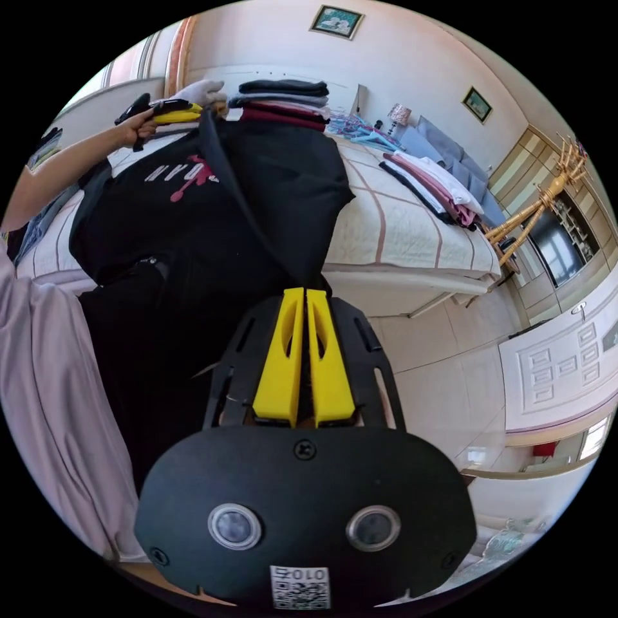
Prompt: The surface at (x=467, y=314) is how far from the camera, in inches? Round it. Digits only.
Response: 43

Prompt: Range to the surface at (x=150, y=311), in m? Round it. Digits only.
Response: 0.14

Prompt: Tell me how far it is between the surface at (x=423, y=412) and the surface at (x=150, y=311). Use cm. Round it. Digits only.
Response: 102

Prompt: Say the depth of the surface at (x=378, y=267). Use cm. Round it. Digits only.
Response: 33

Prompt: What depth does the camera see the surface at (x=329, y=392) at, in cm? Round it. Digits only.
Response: 7

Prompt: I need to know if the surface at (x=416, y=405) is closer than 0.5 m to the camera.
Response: No

